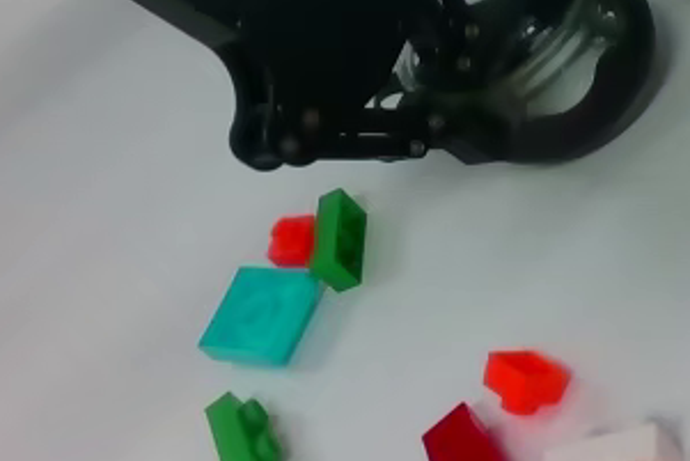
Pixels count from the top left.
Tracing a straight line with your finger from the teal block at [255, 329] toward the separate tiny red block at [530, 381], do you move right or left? right
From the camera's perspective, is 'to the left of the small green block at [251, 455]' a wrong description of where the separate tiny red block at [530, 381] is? yes
